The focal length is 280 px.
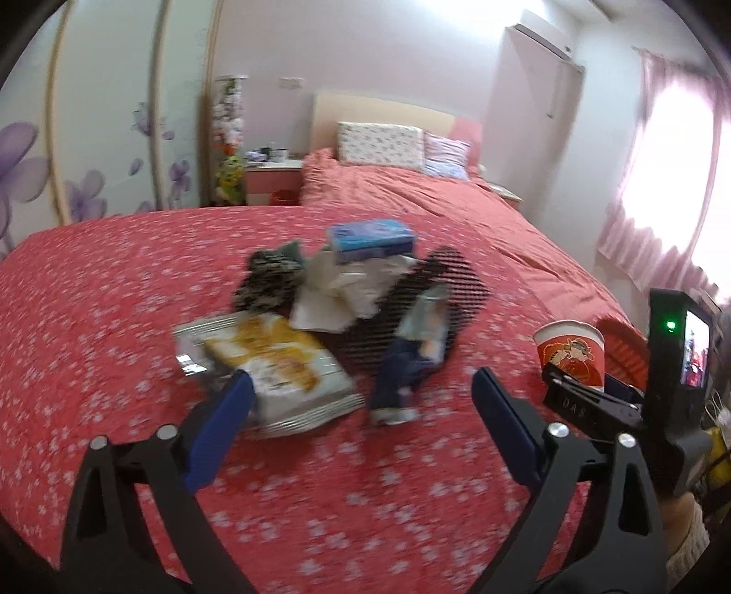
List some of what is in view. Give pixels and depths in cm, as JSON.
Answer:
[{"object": "dark blue wrapper", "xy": [411, 361], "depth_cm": 17.0}, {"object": "snack bag", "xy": [270, 366], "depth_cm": 15.9}]

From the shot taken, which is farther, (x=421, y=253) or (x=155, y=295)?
(x=421, y=253)

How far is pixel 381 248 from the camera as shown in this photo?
0.762 feet

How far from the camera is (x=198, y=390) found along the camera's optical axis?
180 millimetres

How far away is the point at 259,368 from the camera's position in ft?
0.502

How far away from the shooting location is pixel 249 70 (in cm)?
145.9

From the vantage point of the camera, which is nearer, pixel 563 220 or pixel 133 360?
pixel 133 360

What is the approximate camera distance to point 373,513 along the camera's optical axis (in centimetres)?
13.6

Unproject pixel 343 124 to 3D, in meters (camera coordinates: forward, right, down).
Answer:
(1.759, -0.151, -1.263)

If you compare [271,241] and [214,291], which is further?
[271,241]

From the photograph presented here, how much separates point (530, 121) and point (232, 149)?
2760 millimetres

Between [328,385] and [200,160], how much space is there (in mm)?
2272

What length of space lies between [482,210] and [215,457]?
174.8 centimetres

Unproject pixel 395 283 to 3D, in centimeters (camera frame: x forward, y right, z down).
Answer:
(25.2, 2.8, -1.4)

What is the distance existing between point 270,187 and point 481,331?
74.68 inches

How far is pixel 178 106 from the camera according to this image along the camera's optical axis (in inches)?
44.61

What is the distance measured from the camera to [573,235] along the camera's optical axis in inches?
89.07

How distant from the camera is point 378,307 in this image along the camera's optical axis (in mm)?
240
